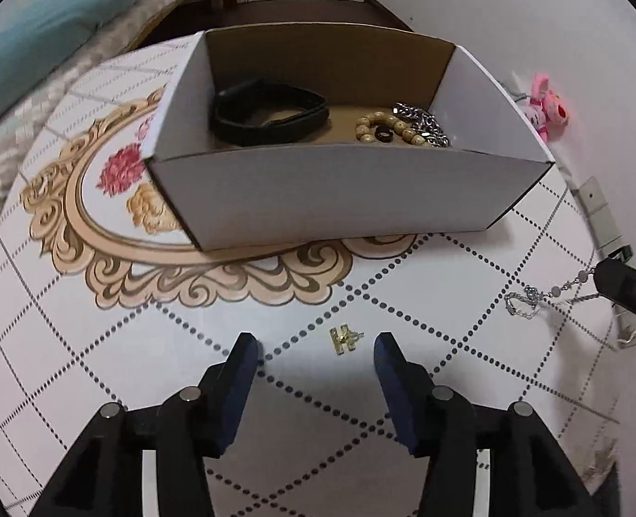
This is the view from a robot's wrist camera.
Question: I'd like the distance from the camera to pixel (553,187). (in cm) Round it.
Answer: Roughly 19 centimeters from the viewpoint.

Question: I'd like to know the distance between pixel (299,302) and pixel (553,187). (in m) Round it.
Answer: ~0.25 meters

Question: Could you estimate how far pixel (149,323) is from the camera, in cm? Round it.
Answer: It's about 12 centimeters away.

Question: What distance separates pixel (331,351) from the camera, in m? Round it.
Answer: Roughly 0.13 meters from the viewpoint.

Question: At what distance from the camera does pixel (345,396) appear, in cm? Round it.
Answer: 12 centimeters from the camera.

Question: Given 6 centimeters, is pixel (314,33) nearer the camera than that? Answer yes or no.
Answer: No.

